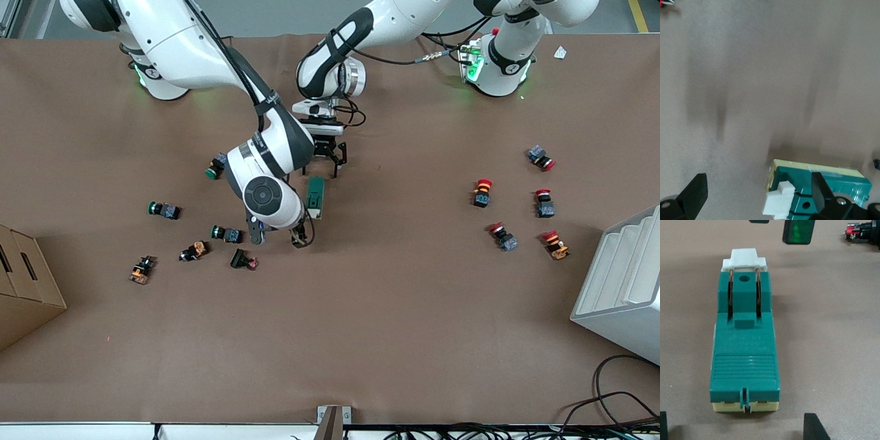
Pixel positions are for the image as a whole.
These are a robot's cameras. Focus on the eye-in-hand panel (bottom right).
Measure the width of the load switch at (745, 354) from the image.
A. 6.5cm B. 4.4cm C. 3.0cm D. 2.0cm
B.
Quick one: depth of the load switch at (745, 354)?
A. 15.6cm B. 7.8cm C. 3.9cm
A.
